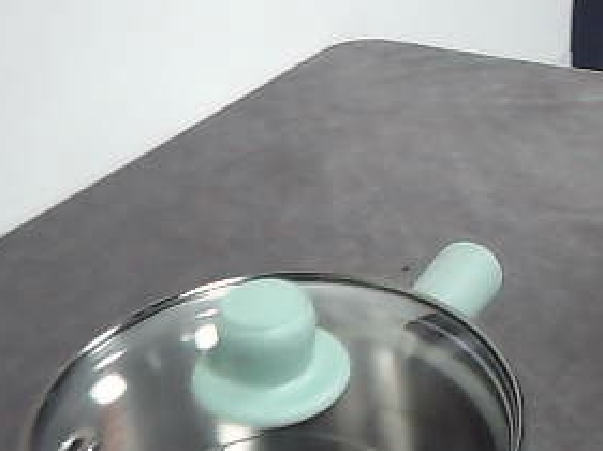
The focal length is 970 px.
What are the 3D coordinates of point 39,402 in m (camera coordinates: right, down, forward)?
(-0.087, 0.059, 0.324)

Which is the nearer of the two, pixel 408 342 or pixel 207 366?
pixel 207 366

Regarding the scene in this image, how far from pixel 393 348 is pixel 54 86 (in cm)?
47.0

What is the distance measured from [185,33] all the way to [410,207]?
0.878 ft

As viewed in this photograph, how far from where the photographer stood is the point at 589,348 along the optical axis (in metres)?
0.555

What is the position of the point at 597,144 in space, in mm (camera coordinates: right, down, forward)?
(234, -64, 772)

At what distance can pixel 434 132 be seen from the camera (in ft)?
2.674

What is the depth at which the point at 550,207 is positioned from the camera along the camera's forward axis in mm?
695

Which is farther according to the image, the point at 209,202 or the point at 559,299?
the point at 209,202

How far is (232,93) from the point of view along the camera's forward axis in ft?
2.987

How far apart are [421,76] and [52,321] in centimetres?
45.5

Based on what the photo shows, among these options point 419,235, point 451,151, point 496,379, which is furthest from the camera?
point 451,151

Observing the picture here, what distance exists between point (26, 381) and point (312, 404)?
1.077ft

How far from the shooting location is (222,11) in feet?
2.863

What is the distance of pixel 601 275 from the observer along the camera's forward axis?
61.7 centimetres

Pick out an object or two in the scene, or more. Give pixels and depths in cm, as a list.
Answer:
- lid [271, 353]: 28.6 cm

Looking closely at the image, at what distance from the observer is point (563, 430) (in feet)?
1.636

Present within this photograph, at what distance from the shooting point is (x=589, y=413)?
20.01 inches
